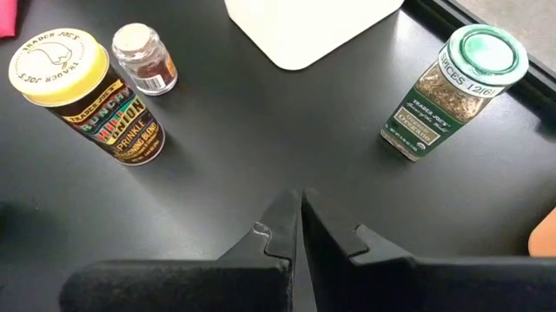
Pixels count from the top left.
A gripper closing on the green-lidded jar needs an opening of about 4.1 centimetres.
From the lens, the green-lidded jar is about 15.6 centimetres away.
To fit around the yellow lid, the fingers should spread 4.7 centimetres.
